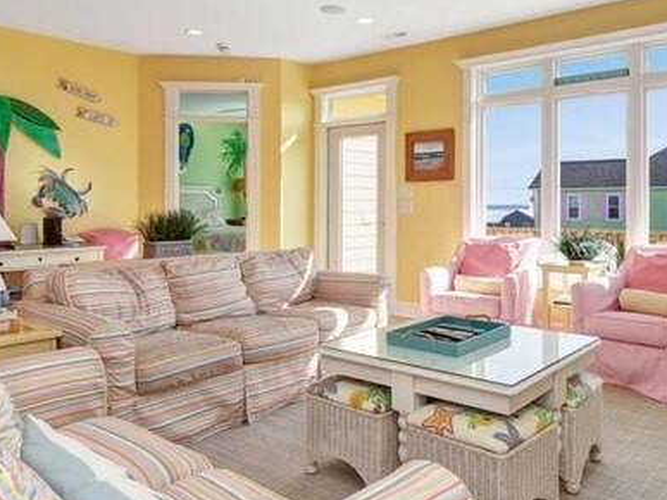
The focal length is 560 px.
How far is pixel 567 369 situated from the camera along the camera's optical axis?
7.47 feet

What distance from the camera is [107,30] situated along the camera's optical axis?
5238mm

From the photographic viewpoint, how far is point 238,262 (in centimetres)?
375

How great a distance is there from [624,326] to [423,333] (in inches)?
63.8

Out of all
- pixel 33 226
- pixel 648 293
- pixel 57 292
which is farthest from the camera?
pixel 33 226

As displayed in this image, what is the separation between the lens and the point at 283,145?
6253 millimetres

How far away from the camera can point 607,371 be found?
3.50m

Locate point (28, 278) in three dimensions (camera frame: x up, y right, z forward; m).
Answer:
(-0.14, -1.62, 3.13)

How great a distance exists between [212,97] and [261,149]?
2.55 ft

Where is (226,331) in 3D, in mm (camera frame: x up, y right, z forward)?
(-439, -575, 3144)

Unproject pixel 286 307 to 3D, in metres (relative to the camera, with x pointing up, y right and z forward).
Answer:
(-0.37, -0.30, 3.78)

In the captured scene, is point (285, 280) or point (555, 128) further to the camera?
point (555, 128)

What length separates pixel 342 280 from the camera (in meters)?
3.95

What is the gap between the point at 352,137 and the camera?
248 inches

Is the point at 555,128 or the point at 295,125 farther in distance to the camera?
the point at 295,125

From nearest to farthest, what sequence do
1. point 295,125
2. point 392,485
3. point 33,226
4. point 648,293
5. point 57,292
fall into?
point 392,485
point 57,292
point 648,293
point 33,226
point 295,125

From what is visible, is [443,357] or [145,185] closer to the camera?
[443,357]

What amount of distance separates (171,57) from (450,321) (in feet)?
15.7

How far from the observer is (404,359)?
7.42 feet

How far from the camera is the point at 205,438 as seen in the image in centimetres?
289

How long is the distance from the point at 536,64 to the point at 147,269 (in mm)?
3699

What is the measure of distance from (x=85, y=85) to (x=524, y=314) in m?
4.75

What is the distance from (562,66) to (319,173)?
2.90 metres
